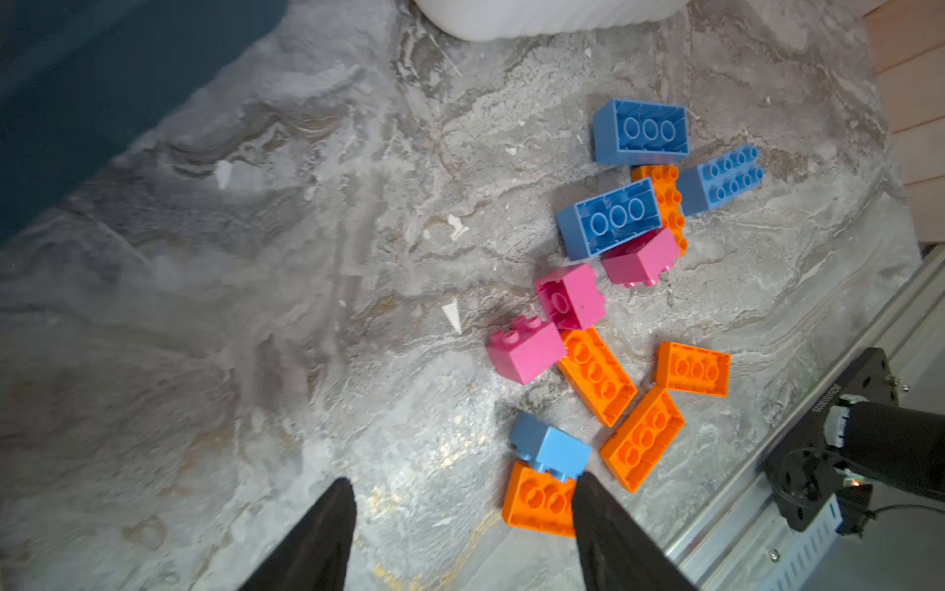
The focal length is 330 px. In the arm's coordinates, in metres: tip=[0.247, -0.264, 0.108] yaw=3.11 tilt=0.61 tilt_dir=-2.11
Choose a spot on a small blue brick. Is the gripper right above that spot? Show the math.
Small blue brick: pixel (552, 452)
Where the gripper would land: (403, 412)
Error right in the picture ≈ 0.077 m
Error up in the picture ≈ -0.020 m
Picture right, in the arm's axes = (cos(yaw), sin(yaw)) = (cos(3.11), sin(3.11)) = (-1.000, 0.032)
Picture up, in the arm's axes = (-sin(yaw), cos(yaw)) = (-0.032, -1.000)
Move = error right · picture right + error up · picture up = 0.077 · (-1.000, 0.032) + (-0.020) · (-0.032, -1.000) = (-0.076, 0.022) m
New position = tip + move = (0.247, -0.264) + (-0.076, 0.022) = (0.171, -0.242) m
Distance to move = √((-0.076)² + 0.022²) = 0.079 m
Lined up (within 0.02 m)? 0.079 ≥ 0.02, so no
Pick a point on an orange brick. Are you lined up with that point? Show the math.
Orange brick: pixel (651, 427)
Where the gripper would land: (403, 412)
Error right in the picture ≈ 0.174 m
Error up in the picture ≈ -0.023 m
Picture right, in the arm's axes = (cos(yaw), sin(yaw)) = (cos(3.11), sin(3.11)) = (-1.000, 0.032)
Picture up, in the arm's axes = (-sin(yaw), cos(yaw)) = (-0.032, -1.000)
Move = error right · picture right + error up · picture up = 0.174 · (-1.000, 0.032) + (-0.023) · (-0.032, -1.000) = (-0.173, 0.029) m
New position = tip + move = (0.247, -0.264) + (-0.173, 0.029) = (0.074, -0.235) m
Distance to move = √((-0.173)² + 0.029²) = 0.175 m
Lined up (within 0.02 m)? 0.175 ≥ 0.02, so no
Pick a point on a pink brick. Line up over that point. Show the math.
Pink brick: pixel (569, 294)
Where the gripper would land: (403, 412)
Error right in the picture ≈ 0.087 m
Error up in the picture ≈ 0.062 m
Picture right, in the arm's axes = (cos(yaw), sin(yaw)) = (cos(3.11), sin(3.11)) = (-1.000, 0.032)
Picture up, in the arm's axes = (-sin(yaw), cos(yaw)) = (-0.032, -1.000)
Move = error right · picture right + error up · picture up = 0.087 · (-1.000, 0.032) + 0.062 · (-0.032, -1.000) = (-0.089, -0.059) m
New position = tip + move = (0.247, -0.264) + (-0.089, -0.059) = (0.158, -0.323) m
Distance to move = √((-0.089)² + (-0.059)²) = 0.107 m
Lined up before moving (within 0.02 m)? 0.107 ≥ 0.02, so no
